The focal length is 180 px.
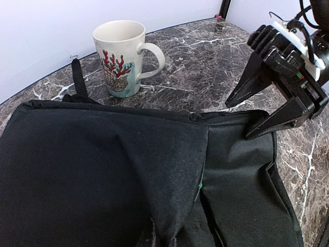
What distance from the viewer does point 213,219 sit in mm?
149

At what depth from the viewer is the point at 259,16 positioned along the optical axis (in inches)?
24.54

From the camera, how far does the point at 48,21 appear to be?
320mm

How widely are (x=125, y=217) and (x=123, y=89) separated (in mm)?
253

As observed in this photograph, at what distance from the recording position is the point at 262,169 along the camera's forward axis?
0.19m

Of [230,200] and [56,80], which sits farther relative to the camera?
[56,80]

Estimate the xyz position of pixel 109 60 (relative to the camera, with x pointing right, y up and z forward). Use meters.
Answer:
(-0.085, 0.105, 0.274)

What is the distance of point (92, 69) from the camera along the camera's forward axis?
41.1 centimetres

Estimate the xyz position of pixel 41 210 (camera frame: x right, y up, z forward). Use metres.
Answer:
(-0.115, -0.084, 0.129)

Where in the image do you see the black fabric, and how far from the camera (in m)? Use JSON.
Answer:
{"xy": [103, 169], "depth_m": 0.164}

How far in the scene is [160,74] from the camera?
41.2 cm

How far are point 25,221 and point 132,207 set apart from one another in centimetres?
11.0

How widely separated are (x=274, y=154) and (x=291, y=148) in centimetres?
19.1

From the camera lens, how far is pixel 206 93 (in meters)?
0.39

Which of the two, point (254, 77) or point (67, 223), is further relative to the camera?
point (254, 77)

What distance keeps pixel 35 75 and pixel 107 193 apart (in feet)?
1.40

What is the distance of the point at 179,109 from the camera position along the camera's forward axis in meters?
0.35
